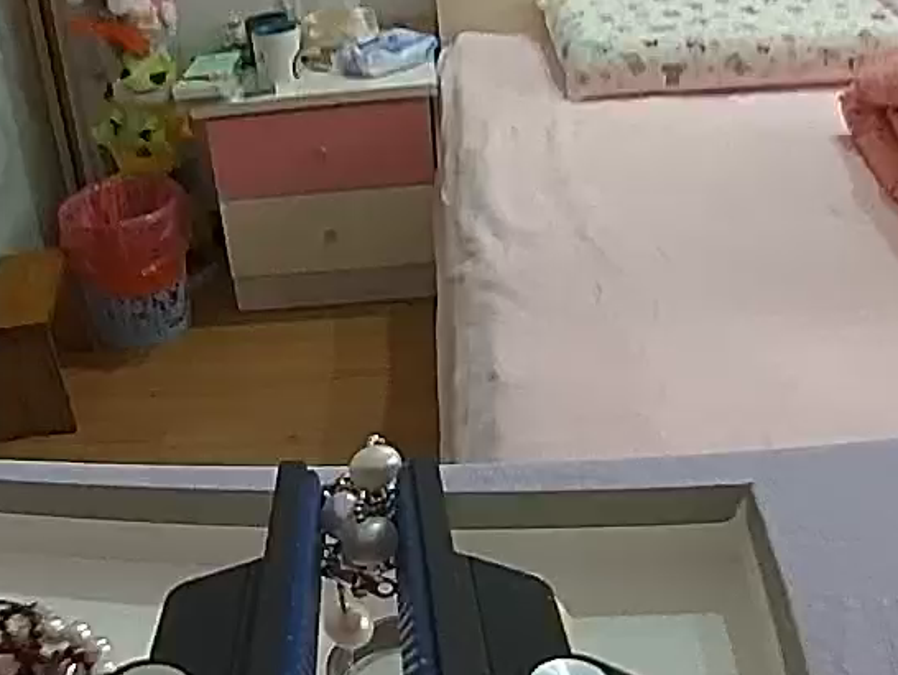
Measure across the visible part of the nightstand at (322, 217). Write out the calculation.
Real span: about 46.8 cm
Edge pixels: (311, 72), (329, 305)
Span in pixels = sqrt((329 - 311)^2 + (305 - 72)^2) = 234 px
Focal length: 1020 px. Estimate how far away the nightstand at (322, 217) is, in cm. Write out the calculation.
Depth = focal length * real span / span in pixels = 1020 * 46.8 / 234 = 204.0 cm
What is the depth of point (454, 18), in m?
2.08
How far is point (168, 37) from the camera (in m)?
2.10
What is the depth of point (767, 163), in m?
1.37
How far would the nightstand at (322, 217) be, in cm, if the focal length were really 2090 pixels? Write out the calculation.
Depth = focal length * real span / span in pixels = 2090 * 46.8 / 234 = 418.0 cm
